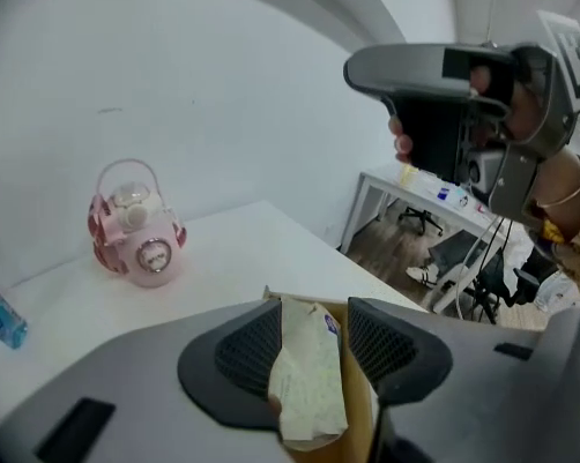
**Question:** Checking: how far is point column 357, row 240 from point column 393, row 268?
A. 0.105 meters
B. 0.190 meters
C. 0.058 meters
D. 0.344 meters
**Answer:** D. 0.344 meters

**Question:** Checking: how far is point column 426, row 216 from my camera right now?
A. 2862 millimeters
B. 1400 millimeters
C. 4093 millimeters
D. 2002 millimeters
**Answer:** B. 1400 millimeters

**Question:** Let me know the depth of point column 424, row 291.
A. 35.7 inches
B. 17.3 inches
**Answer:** A. 35.7 inches

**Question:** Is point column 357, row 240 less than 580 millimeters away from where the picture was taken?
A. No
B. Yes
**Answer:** A. No

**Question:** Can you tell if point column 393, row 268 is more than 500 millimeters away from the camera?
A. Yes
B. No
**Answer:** A. Yes

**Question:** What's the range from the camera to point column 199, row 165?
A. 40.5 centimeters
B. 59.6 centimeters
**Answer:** A. 40.5 centimeters

